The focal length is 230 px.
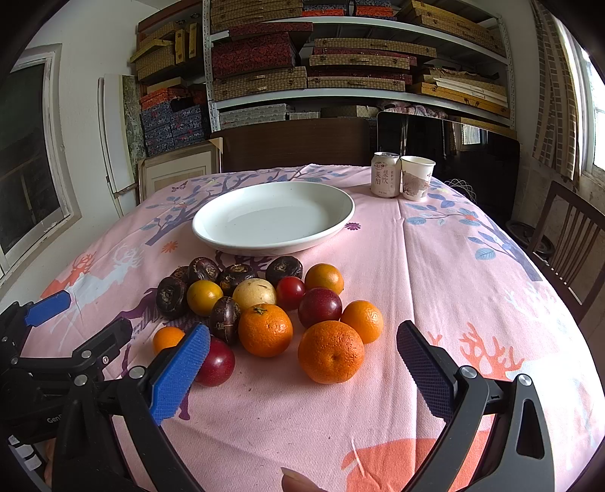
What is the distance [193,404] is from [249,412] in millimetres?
48

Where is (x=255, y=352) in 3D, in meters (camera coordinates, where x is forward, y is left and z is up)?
(0.168, 0.038, -0.073)

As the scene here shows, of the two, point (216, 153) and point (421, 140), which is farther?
point (216, 153)

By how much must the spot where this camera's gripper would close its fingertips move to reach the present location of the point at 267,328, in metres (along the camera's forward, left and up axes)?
(0.039, 0.028, -0.016)

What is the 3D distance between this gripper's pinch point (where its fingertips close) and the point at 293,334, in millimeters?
79

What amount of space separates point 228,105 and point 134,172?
0.809 metres

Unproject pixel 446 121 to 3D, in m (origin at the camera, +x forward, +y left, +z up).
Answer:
(0.890, -0.741, 0.712)

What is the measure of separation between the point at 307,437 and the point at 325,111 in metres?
1.462

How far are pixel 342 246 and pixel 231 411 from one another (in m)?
0.240

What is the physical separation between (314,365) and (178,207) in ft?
1.657

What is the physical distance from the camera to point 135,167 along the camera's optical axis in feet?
3.979

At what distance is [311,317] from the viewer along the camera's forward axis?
0.186 metres

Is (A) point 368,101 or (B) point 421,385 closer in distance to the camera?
(B) point 421,385

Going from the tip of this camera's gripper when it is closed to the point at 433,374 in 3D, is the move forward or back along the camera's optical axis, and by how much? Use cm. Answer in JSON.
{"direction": "back", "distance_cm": 6.0}

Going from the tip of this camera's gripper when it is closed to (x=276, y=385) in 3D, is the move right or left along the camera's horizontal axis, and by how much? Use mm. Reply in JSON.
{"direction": "left", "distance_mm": 22}

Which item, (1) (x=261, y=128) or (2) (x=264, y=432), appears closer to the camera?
(2) (x=264, y=432)

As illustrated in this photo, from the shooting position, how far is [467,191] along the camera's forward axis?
1.045 metres

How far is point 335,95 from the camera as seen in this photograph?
1012 mm

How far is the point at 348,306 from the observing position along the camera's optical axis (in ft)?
0.607

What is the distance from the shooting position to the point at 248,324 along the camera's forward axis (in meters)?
0.171

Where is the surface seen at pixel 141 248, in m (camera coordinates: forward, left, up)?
(0.348, 0.294, 0.018)

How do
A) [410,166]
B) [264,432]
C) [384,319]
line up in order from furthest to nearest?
1. [410,166]
2. [384,319]
3. [264,432]

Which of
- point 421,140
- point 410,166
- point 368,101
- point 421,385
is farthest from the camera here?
point 368,101

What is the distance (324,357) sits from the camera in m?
0.142

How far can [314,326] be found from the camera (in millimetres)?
160

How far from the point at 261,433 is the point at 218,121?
145.4cm

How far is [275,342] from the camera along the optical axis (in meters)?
0.167
